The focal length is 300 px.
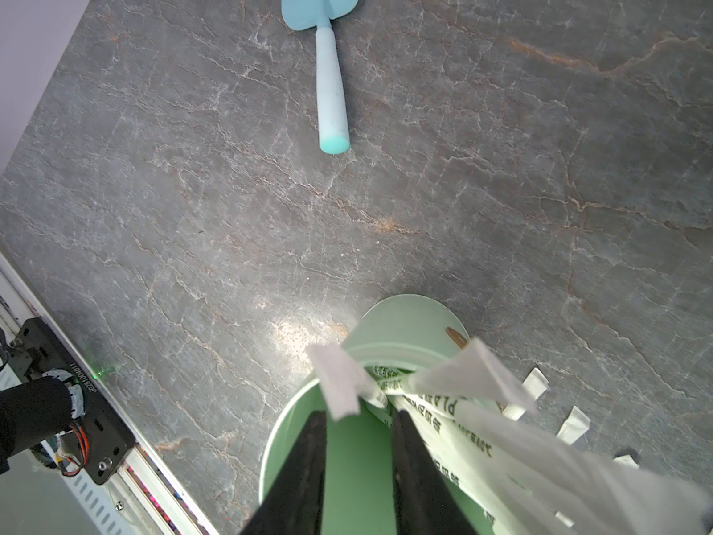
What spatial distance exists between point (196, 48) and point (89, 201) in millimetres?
203

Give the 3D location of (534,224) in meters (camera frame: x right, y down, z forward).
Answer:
(0.140, -0.032, 0.237)

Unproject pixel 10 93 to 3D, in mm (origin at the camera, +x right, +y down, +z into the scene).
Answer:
(-430, -201, 365)

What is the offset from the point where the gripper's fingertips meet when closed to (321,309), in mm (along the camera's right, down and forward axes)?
(-33, -12, 185)

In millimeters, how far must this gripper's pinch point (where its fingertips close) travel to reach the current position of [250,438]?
261

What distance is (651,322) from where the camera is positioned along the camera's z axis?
22.2 cm

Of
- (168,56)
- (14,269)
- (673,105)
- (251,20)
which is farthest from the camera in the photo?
(14,269)

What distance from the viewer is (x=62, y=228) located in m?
0.354

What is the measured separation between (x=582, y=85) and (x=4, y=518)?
779mm

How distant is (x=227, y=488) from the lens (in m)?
0.316

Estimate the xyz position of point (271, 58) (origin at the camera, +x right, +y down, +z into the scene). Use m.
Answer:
(-0.081, -0.186, 0.281)

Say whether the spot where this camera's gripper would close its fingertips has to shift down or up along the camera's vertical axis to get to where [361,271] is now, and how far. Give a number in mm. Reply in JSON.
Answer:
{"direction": "up", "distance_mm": 46}

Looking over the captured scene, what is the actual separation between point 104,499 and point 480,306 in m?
0.467

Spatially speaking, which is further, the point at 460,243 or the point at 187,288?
the point at 187,288

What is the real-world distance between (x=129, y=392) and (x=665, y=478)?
1.632 ft

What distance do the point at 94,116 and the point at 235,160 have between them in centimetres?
19.1

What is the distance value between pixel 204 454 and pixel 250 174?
0.908 ft

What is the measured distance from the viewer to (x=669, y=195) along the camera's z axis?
21.5 centimetres

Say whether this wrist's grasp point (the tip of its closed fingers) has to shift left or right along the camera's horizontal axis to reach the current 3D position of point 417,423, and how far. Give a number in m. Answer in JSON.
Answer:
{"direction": "right", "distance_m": 0.026}

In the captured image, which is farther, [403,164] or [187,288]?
[187,288]

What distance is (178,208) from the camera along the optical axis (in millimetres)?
314

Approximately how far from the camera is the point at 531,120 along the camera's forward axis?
23.3 centimetres

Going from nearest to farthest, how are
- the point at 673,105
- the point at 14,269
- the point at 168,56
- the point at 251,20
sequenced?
the point at 673,105
the point at 251,20
the point at 168,56
the point at 14,269

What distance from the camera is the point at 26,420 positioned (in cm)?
30.3

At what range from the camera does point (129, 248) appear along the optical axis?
33.1cm

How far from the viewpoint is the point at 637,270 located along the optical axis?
0.729ft

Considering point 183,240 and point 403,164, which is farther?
point 183,240
